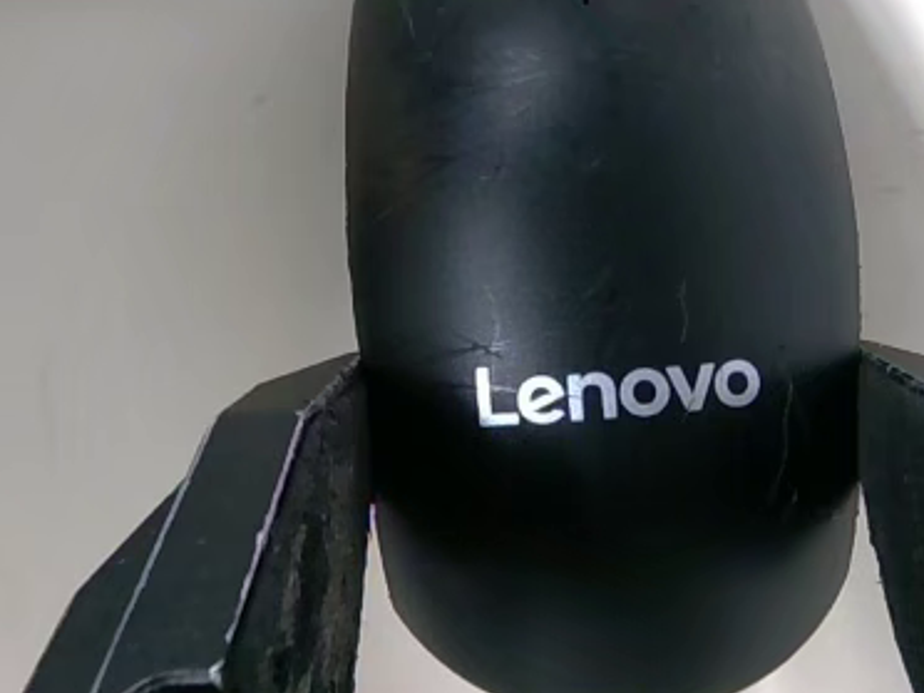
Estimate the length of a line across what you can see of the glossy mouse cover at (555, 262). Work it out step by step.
Actual size ≈ 5.1 cm
Endpoints: (350, 271), (856, 251)
Size in pixels = √((856 - 350)² + (271 - 251)²) = 506 px
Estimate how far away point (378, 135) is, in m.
0.099
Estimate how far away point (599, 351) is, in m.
0.085
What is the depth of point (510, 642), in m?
0.089
